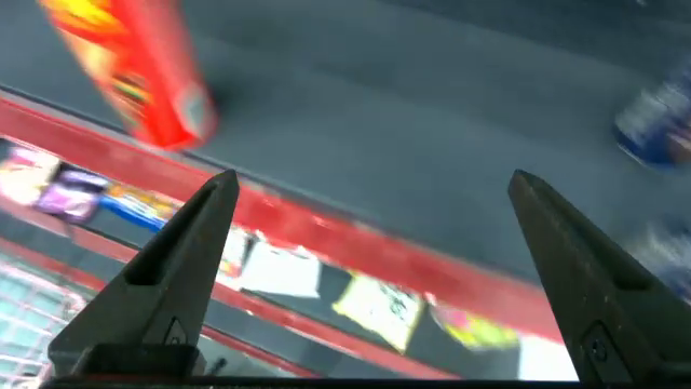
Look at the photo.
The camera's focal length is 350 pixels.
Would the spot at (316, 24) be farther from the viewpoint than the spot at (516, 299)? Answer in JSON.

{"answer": true}

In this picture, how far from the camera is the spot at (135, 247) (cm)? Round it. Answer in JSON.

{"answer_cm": 68}

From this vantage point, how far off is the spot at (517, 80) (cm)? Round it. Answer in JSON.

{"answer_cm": 36}

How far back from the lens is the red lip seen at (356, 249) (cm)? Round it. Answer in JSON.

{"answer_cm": 26}

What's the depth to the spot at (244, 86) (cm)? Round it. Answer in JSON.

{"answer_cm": 32}

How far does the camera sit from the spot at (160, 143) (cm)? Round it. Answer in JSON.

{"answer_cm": 27}

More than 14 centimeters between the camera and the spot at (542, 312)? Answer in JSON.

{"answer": true}

